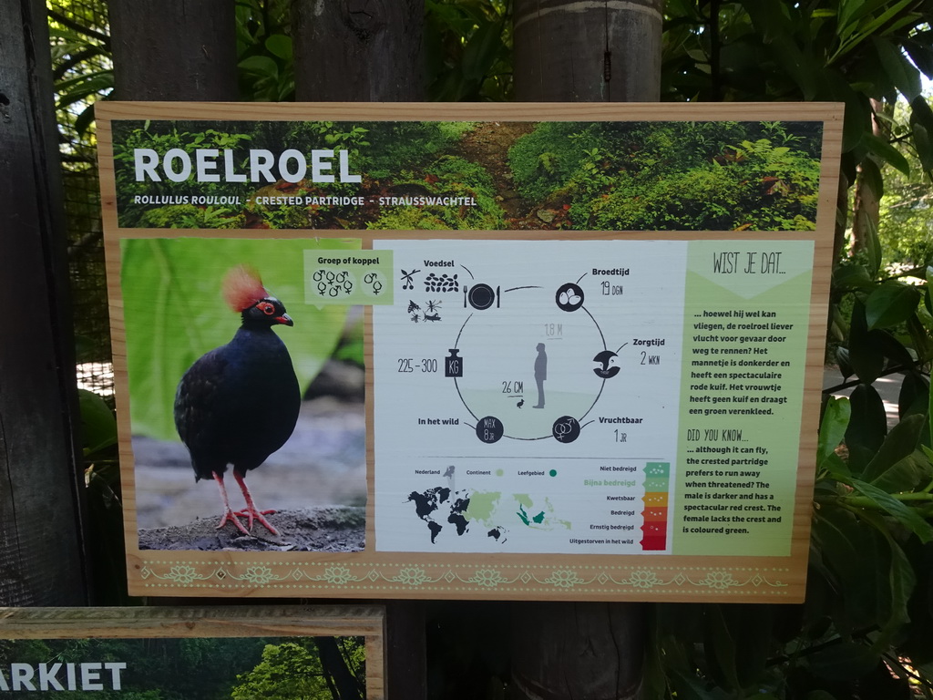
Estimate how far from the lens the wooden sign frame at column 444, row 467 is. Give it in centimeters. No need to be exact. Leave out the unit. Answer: 70
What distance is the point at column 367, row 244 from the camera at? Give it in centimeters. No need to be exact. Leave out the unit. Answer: 67
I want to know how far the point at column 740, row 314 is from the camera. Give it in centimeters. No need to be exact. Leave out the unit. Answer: 68
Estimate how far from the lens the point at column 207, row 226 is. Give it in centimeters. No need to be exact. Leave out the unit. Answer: 66
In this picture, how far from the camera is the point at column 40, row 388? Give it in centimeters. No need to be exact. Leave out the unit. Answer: 74
